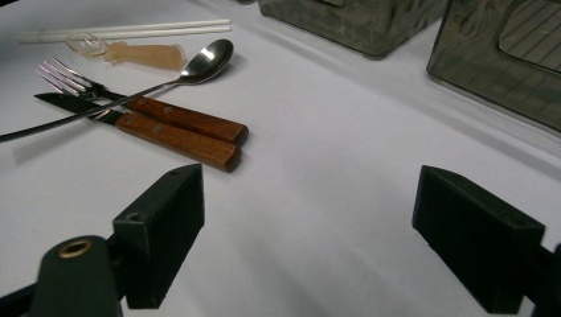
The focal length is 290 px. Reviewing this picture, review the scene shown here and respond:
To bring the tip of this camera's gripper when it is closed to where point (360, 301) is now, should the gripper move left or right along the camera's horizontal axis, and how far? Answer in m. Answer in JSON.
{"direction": "right", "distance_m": 0.024}

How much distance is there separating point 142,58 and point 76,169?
11.6cm

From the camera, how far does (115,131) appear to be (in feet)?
0.671

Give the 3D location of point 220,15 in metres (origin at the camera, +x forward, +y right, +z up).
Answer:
(0.307, -0.064, 0.154)

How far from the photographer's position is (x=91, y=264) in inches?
2.10

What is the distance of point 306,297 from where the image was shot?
0.119 meters

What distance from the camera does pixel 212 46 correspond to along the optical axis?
0.755ft

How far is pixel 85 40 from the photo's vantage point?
0.992 ft

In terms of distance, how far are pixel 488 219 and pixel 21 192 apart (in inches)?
9.37

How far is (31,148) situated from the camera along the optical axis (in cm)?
20.4

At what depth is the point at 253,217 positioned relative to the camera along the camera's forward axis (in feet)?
0.482

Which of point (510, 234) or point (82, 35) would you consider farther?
point (82, 35)

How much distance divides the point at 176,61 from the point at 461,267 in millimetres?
240

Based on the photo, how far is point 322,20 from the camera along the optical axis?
23.4 centimetres

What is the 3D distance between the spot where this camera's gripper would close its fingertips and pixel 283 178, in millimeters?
48

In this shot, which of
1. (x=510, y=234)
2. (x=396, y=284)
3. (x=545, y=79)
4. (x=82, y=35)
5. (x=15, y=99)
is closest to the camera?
(x=510, y=234)

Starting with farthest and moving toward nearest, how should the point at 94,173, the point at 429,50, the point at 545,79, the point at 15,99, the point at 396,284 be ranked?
1. the point at 15,99
2. the point at 429,50
3. the point at 94,173
4. the point at 545,79
5. the point at 396,284

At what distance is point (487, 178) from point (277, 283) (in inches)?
4.54

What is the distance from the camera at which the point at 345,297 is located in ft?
0.385

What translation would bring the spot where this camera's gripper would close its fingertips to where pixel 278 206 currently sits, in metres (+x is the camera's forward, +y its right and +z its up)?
(0.037, -0.010, -0.018)

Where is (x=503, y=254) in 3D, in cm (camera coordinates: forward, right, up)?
(6.4, 5.0, -2.1)

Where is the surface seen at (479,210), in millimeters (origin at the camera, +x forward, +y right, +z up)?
(70, 49, -13)

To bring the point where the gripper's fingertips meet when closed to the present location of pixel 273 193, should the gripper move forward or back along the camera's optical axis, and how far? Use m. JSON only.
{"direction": "forward", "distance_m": 0.042}

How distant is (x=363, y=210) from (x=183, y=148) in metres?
0.109

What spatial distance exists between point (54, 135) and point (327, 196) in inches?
8.01

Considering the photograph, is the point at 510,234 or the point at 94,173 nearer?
the point at 510,234
